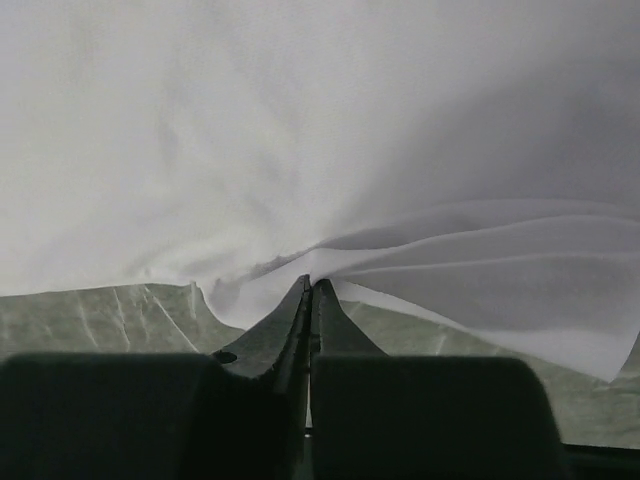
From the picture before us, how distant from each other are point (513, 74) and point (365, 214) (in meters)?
0.066

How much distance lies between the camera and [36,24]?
13.9cm

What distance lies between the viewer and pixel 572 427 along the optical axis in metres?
0.194

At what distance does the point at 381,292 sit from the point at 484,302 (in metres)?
0.040

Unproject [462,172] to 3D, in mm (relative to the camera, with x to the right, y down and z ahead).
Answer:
(46, -22, 133)

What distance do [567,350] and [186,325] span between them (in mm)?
188

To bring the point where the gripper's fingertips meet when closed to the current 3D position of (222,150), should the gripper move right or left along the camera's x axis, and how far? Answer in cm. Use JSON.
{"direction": "left", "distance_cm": 3.5}

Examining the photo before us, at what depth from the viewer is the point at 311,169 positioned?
14.5 centimetres

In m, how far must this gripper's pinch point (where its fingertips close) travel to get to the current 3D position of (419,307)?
0.046

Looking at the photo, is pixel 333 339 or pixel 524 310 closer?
pixel 333 339

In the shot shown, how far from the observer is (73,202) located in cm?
18.7

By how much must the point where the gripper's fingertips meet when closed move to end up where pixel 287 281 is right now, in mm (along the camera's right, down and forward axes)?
(-12, 1, 23)

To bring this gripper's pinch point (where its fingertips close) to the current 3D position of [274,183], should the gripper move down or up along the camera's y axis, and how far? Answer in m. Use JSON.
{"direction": "up", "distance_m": 0.039}

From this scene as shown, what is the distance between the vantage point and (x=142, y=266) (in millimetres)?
193

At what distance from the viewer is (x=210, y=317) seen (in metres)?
0.213

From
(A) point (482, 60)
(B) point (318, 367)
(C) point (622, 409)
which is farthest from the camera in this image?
(C) point (622, 409)

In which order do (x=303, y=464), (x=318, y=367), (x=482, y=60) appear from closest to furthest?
1. (x=318, y=367)
2. (x=303, y=464)
3. (x=482, y=60)

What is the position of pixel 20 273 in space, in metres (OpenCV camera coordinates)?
(-0.185, 0.021, 0.234)

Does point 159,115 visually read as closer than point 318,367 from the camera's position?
No

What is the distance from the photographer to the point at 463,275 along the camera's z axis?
5.87 inches

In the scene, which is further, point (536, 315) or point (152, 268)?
point (152, 268)

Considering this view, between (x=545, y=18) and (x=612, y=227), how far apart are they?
7.0 cm

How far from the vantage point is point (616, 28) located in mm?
101

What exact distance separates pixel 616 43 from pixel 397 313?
12.2cm

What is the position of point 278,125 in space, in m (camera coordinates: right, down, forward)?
(-0.017, -0.040, 0.139)

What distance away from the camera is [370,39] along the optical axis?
0.381ft

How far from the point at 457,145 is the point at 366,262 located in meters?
0.055
